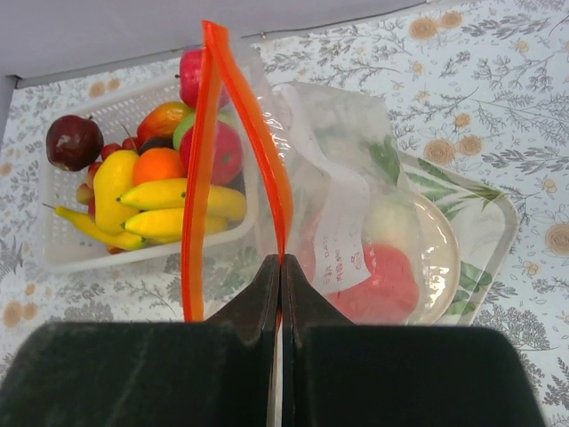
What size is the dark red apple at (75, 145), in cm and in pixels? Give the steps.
Physical size ≈ 8.3 cm
Edges: (75, 116), (75, 171)
Apparent size = 171 - 116 = 55 px
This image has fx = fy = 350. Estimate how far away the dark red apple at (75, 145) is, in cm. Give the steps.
Depth = focal length * physical size / apparent size = 350 * 8.3 / 55 = 52.8 cm
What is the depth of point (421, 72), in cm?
51.1
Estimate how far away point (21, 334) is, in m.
0.617
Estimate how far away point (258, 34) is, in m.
0.626
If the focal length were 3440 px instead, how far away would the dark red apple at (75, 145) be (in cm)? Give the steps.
Depth = focal length * physical size / apparent size = 3440 * 8.3 / 55 = 519.1 cm
